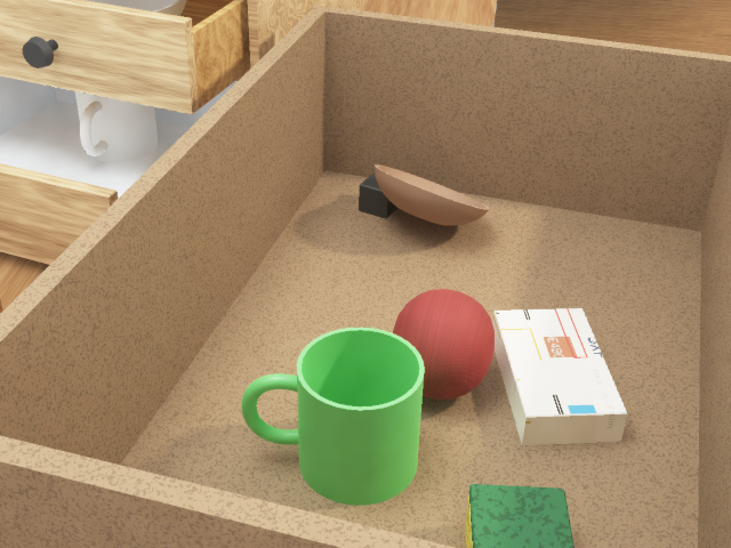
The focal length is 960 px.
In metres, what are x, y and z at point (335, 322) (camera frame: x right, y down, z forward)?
(-0.024, 0.039, 0.774)

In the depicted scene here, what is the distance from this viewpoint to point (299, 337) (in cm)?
75.7

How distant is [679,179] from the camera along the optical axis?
2.888 feet

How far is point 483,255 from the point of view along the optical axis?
861mm

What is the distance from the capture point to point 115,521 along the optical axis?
0.414m

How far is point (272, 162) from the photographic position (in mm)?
824

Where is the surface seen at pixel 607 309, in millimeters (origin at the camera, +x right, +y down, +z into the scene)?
(201, 30, 796)

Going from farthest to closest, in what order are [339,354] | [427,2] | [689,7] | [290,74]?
[427,2] → [689,7] → [290,74] → [339,354]

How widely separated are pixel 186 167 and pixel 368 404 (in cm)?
20.7

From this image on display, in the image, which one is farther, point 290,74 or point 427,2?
point 427,2

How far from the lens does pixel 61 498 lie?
416 mm

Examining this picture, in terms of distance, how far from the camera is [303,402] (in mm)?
593

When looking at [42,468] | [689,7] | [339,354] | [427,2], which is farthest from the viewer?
[427,2]

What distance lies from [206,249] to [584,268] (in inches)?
13.31

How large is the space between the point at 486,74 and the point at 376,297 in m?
0.238

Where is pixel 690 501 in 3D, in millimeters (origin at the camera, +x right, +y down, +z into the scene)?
(212, 149, 625)

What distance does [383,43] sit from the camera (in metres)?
0.891

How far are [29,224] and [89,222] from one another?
6.5 centimetres

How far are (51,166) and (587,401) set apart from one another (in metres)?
0.588

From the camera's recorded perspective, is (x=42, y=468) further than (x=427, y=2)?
No

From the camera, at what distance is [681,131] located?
33.66 inches

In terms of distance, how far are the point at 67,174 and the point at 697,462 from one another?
639mm

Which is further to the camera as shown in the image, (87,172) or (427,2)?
(427,2)
